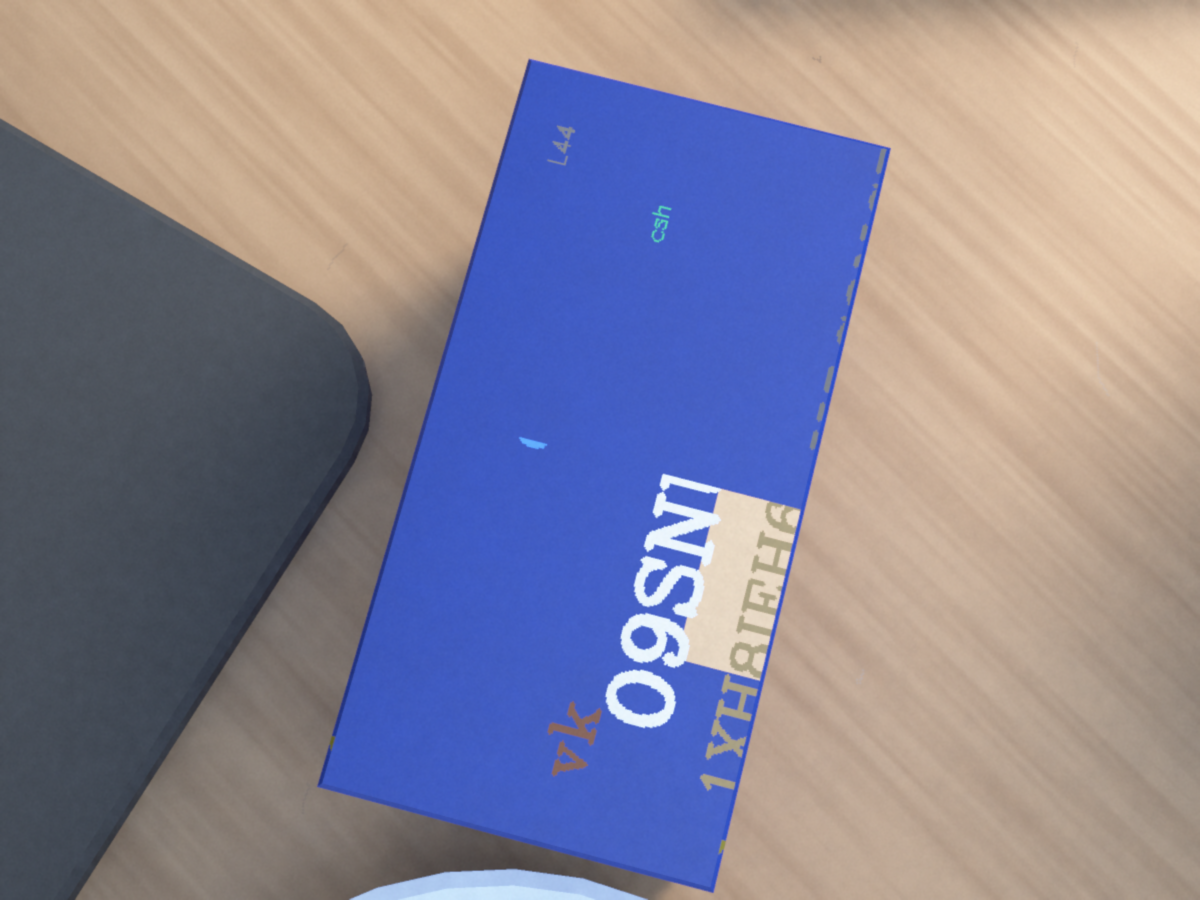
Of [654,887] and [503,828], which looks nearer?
[503,828]

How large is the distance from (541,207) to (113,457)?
0.122 m

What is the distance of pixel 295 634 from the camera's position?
1.178 ft

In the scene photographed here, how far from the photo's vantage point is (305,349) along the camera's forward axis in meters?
0.362

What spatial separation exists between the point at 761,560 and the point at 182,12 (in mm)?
206

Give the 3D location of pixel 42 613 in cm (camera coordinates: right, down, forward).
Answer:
(-11.8, 3.5, 35.0)

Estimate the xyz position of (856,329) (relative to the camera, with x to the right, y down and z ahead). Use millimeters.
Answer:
(58, -27, 375)

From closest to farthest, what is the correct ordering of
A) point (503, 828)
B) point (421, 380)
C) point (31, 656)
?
point (503, 828) < point (31, 656) < point (421, 380)

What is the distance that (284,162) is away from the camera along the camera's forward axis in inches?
15.02

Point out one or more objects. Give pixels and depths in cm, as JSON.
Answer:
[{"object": "box", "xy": [611, 477], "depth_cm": 28.4}]

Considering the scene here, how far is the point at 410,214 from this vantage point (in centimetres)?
37.9

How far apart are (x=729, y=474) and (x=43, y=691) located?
0.522 feet

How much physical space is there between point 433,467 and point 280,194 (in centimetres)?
12.3

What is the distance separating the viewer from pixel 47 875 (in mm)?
338

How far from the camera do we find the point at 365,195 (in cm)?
38.0

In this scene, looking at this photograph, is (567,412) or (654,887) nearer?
(567,412)

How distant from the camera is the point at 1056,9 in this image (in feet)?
1.284

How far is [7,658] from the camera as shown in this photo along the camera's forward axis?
0.348 metres
